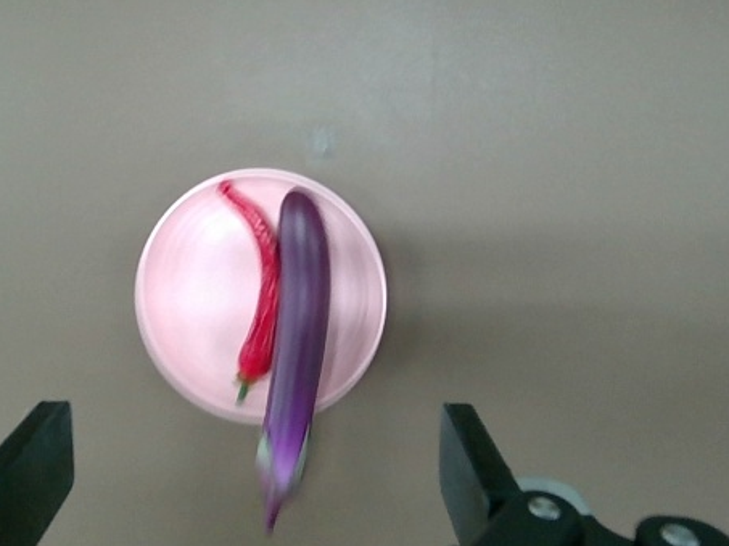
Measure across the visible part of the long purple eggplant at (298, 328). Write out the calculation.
Physical size: about 22.5 cm
Opposite edges: (282, 504), (310, 198)
Apparent size = sqrt((310 - 282)^2 + (504 - 198)^2) = 307 px
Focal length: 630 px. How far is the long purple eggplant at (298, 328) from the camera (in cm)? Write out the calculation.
Depth = focal length * physical size / apparent size = 630 * 22.5 / 307 = 46.2 cm
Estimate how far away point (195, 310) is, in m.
0.509
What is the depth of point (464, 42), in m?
0.485
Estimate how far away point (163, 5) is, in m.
0.510
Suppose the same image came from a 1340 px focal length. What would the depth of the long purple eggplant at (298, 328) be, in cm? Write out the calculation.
Depth = focal length * physical size / apparent size = 1340 * 22.5 / 307 = 98.2 cm
